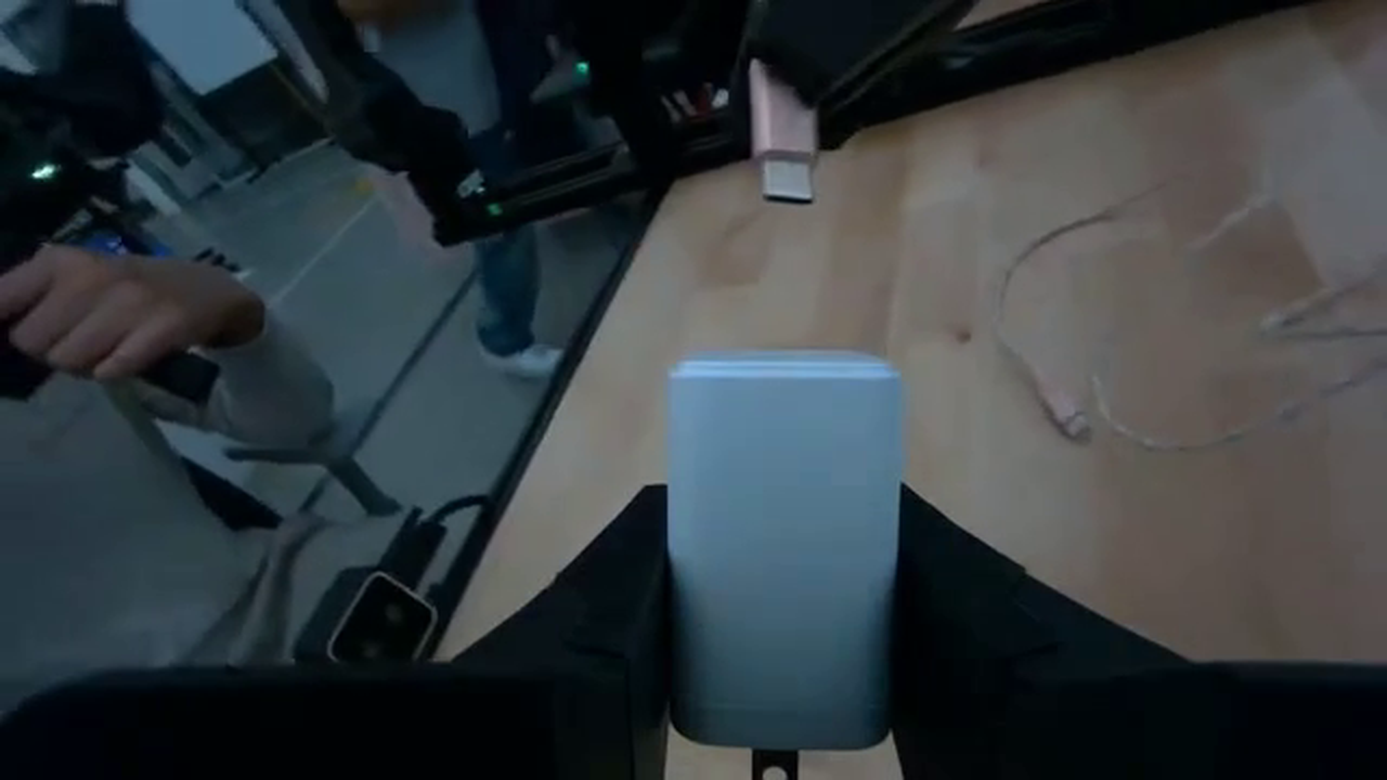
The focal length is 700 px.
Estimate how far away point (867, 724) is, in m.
0.079
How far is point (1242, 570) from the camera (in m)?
0.217
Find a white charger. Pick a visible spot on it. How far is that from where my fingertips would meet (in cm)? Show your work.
Where the fingertips would meet: pixel (767, 514), depth ≈ 10.9 cm
White charger: pixel (787, 453), depth ≈ 7.5 cm
Forward = object depth − fingertip depth = 7.5 − 10.9 = -3.4 cm
Right of the fingertips ≈ -0.1 cm
Down from the fingertips ≈ -1.2 cm
Straight-line distance = √(forward² + right² + down²) = √((-3.4)² + (-0.1)² + (-1.2)²) = 3.6 cm
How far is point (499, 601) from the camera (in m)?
0.345
